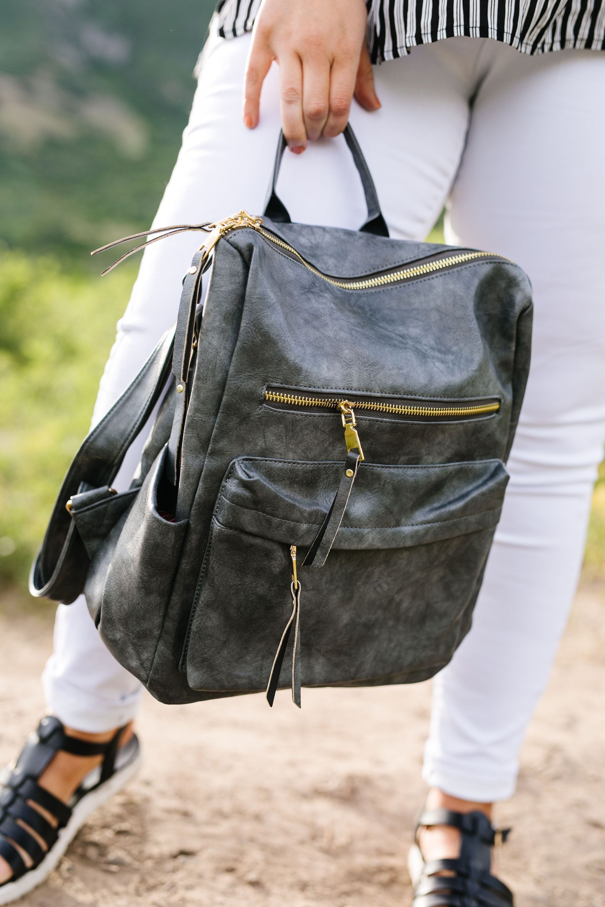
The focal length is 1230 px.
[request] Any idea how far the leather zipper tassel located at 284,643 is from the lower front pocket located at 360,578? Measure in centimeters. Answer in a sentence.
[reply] A straight line from the leather zipper tassel located at 284,643 to the lower front pocket located at 360,578 would be 7.5 cm long.
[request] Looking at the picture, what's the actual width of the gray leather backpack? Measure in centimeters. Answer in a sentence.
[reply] The gray leather backpack has a width of 25.8 cm.
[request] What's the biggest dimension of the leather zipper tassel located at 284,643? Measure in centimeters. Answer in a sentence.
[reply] Physically, the leather zipper tassel located at 284,643 is about 10.3 cm in length.
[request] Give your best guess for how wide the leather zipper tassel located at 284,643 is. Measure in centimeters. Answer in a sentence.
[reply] From the image, the width of the leather zipper tassel located at 284,643 is estimated at 1.2 cm.
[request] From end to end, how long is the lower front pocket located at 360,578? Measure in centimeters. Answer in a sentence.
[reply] In real life, the lower front pocket located at 360,578 is about 21.4 cm long.
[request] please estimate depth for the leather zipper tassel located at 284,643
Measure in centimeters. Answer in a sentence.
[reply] The scene depth at the leather zipper tassel located at 284,643 is 79.0 cm.
